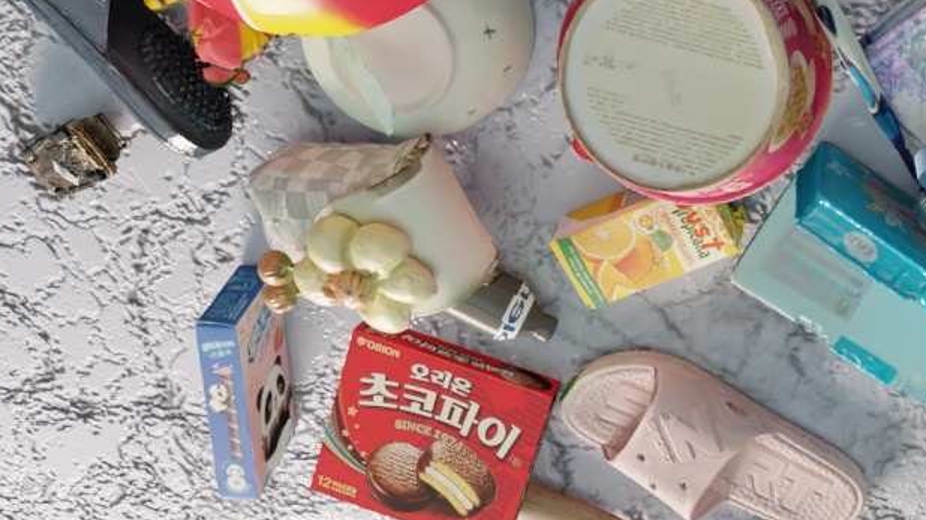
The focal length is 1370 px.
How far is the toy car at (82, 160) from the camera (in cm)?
96.7
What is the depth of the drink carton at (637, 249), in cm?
93.4
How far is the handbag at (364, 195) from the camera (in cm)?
90.4
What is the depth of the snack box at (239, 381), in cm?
101.3
